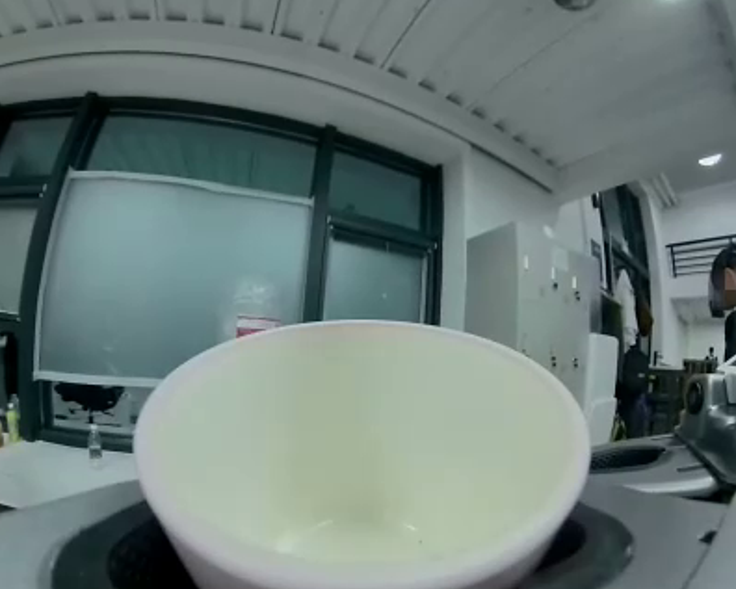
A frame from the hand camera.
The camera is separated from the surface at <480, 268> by 1.693 metres.
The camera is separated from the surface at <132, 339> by 1.237 metres.
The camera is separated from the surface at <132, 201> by 1.319 metres.
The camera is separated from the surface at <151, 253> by 1.338 metres.
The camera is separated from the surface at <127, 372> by 1.197 metres.
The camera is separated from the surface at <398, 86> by 1.730 metres.
